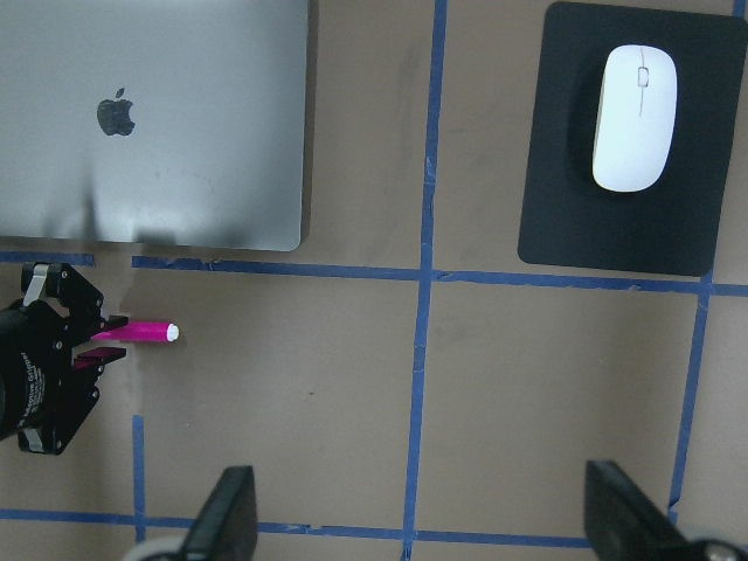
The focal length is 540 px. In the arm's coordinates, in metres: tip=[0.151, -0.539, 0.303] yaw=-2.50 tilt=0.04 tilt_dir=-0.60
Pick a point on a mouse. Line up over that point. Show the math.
Mouse: at (639, 76)
Spot straight below the gripper: (395, 319)
Gap right in the picture ≈ 0.191 m
Gap up in the picture ≈ 0.189 m
Picture right, in the arm's axes = (cos(yaw), sin(yaw)) = (cos(-2.50), sin(-2.50)) = (-0.801, -0.598)
Picture up, in the arm's axes = (-sin(yaw), cos(yaw)) = (0.598, -0.801)
Move = gap right × picture right + gap up × picture up = 0.191 × (-0.801, -0.598) + 0.189 × (0.598, -0.801) = (-0.040, -0.266) m
Target = tip + move = (0.151, -0.539) + (-0.040, -0.266) = (0.111, -0.805) m
Length of the move = √((-0.040)² + (-0.266)²) = 0.269 m
Already lined up (within 0.02 m)? 0.269 ≥ 0.02, so no
